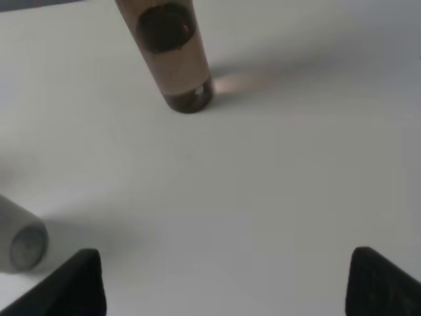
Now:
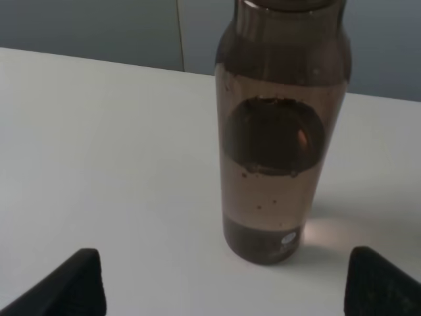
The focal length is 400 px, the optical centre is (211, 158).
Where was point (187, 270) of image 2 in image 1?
[149, 131]
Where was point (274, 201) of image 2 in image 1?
[179, 68]
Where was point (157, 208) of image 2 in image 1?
[119, 100]
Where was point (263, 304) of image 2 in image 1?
[198, 135]
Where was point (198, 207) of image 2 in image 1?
[146, 92]
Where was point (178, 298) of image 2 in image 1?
[147, 147]
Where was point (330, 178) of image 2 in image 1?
[232, 45]
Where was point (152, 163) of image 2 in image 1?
[107, 72]
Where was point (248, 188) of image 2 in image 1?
[160, 65]
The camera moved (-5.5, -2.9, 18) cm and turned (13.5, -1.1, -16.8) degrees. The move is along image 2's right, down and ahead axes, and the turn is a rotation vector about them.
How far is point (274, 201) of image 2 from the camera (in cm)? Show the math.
Match in image 1: (179, 68)
Lens distortion: small
Corrected for the turn = (179, 68) rotated by (-13.5, 1.1, 16.8) degrees = (200, 158)
Shift in x = 200 - 274 = -74 px
Pixels from centre = 200 - 211 = -11 px
Depth = (focal length × move right - pixels from centre × move ahead) / shift = (400 × (-5.5) - (-11) × 18) / (-74) = (-2200 - (-198)) / (-74) = -2002 / (-74) = 27.1 cm
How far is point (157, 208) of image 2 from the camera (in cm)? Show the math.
Match in image 1: (119, 100)
Lens distortion: small
Corrected for the turn = (119, 100) rotated by (-13.5, 1.1, 16.8) degrees = (135, 171)
Shift in y = 171 - 208 = -37 px
Pixels from centre = 171 - 158 = 13 px
Depth = (focal length × move down - pixels from centre × move ahead) / shift = (400 × (-2.9) - 13 × 18) / (-37) = (-1160 - 234) / (-37) = -1394 / (-37) = 37.7 cm
